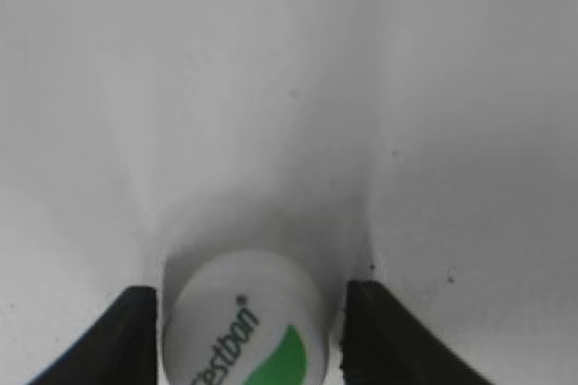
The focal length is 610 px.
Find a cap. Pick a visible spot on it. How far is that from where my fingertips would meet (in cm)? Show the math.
Where the fingertips would meet: pixel (252, 330), depth ≈ 12.1 cm
Cap: pixel (244, 354), depth ≈ 10.6 cm
Forward = object depth − fingertip depth = 10.6 − 12.1 = -1.5 cm
Right of the fingertips ≈ -0.1 cm
Down from the fingertips ≈ 0.1 cm
Distance = √(forward² + right² + down²) = √((-1.5)² + (-0.1)² + 0.1²) = 1.5 cm
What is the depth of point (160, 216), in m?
0.116
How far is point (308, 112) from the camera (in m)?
0.106
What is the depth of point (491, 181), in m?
0.106
